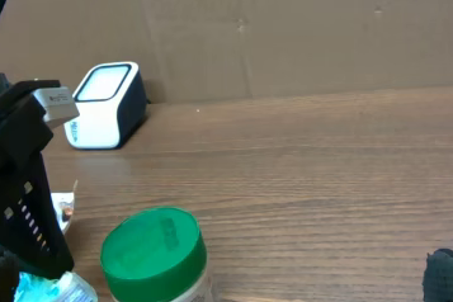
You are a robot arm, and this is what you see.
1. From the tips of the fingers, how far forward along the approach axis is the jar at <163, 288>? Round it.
approximately 11 cm
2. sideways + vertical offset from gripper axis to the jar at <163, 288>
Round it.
4 cm left, 12 cm down
